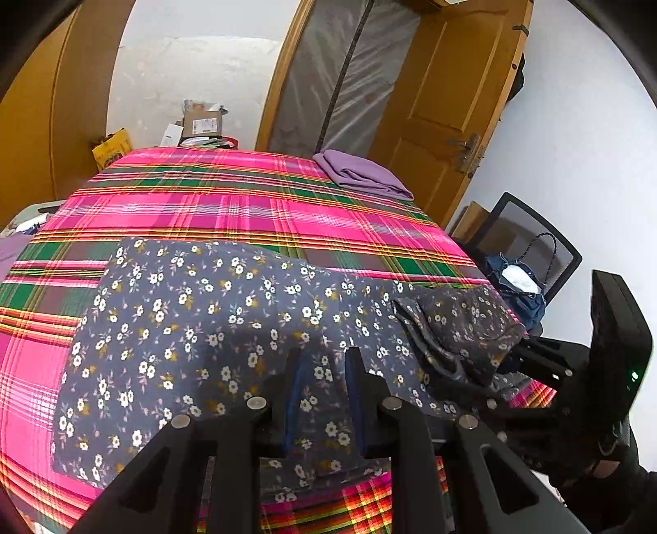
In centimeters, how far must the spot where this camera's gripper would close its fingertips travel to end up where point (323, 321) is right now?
6.0

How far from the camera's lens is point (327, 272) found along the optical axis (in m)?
0.223

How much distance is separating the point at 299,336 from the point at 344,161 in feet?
1.701

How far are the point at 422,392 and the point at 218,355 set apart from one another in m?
0.158

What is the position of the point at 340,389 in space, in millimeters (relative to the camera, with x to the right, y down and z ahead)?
(10, 67, 153)

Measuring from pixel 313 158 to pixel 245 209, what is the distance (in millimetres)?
410

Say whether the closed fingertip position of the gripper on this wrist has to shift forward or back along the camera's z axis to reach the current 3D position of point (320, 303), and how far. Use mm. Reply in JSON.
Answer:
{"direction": "forward", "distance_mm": 72}

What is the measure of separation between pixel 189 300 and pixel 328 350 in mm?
108

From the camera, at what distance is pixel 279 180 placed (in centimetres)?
45.3

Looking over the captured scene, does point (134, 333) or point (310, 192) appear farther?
point (310, 192)

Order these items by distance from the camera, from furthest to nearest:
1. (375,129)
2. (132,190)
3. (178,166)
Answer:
(375,129), (178,166), (132,190)

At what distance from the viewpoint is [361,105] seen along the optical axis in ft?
4.576

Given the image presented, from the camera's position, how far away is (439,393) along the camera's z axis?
181 millimetres

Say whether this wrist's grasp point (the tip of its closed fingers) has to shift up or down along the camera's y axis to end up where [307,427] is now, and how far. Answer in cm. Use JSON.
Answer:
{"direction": "down", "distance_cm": 4.7}

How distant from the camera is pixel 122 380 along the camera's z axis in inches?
4.24

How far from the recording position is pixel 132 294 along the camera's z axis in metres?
0.147

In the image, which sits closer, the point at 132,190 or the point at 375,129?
the point at 132,190

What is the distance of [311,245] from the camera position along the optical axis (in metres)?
0.308

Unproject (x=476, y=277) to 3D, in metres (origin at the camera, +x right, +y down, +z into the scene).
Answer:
(0.270, -0.016, 0.394)

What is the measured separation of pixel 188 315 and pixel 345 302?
0.138 meters

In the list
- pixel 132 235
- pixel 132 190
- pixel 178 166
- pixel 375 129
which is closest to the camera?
pixel 132 235

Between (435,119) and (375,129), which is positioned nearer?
(435,119)

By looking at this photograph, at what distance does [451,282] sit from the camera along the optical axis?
347mm

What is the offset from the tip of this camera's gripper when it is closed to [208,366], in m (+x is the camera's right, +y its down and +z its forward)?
(-0.073, 0.015, 0.009)

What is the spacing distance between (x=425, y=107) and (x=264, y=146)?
3.053ft

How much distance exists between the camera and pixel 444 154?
0.930 m

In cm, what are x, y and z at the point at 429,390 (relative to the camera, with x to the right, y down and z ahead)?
(8.7, 8.7, 18.4)
